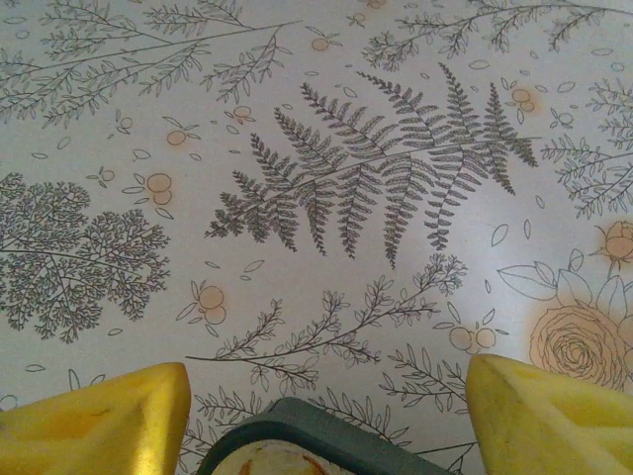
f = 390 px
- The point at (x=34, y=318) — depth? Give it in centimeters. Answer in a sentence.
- The range from the camera to the point at (x=34, y=318) is 16 cm.
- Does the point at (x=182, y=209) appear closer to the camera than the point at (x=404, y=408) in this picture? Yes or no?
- no
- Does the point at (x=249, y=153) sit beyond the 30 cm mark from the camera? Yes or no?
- no
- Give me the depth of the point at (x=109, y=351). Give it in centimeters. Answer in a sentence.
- Relative to the camera, the point at (x=109, y=351) sits at a depth of 16 cm.
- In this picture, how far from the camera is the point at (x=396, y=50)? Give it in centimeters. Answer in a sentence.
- The point at (x=396, y=50) sits 20 cm from the camera.
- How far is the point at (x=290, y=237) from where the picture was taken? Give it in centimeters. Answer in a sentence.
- The point at (x=290, y=237) appears at a camera distance of 17 cm.
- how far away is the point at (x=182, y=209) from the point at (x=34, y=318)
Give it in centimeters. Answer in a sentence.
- The distance separating the point at (x=34, y=318) and the point at (x=182, y=209) is roughly 8 cm.
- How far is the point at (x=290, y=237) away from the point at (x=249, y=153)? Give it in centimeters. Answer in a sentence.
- The distance from the point at (x=290, y=237) to the point at (x=249, y=153) is 5 cm.
